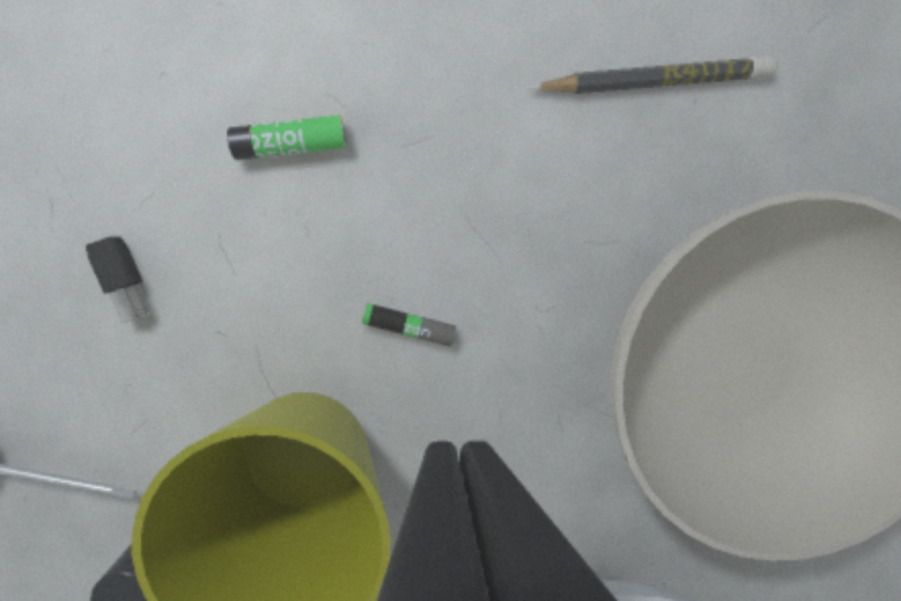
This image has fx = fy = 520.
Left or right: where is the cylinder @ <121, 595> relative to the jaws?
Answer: Left
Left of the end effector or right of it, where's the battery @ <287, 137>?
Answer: Left
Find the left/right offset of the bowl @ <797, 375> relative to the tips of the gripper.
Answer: 18.4 cm to the right
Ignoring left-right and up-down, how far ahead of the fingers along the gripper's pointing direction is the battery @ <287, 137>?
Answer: 13.0 cm
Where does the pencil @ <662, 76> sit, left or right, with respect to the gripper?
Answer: Right
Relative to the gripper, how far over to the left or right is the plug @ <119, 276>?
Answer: 14.0 cm to the left
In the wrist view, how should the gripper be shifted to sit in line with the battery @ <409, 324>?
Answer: 1.1 cm to the left, 0.7 cm up
